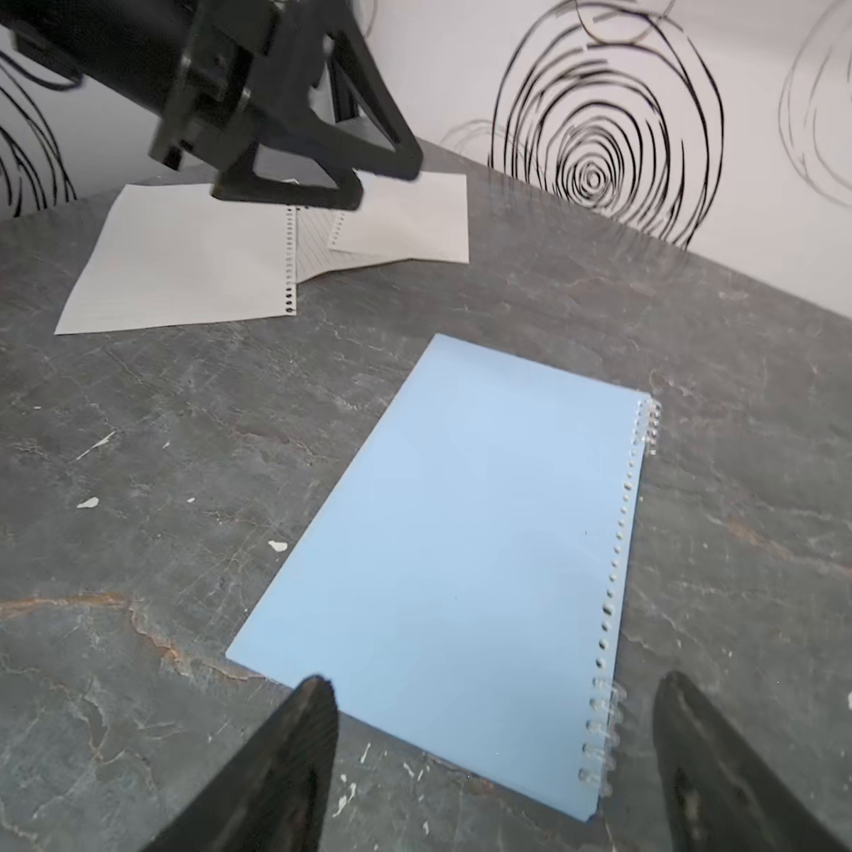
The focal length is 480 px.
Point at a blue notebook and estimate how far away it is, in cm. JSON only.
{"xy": [446, 593], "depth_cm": 26.7}
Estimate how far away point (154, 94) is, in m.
0.191
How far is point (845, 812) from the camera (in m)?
0.218
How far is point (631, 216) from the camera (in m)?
0.618
